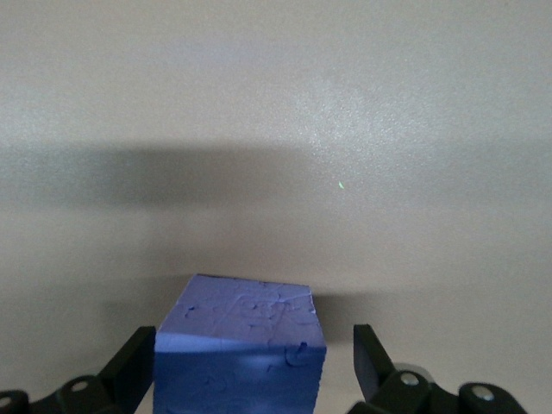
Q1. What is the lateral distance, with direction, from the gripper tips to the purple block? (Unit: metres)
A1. left: 0.003

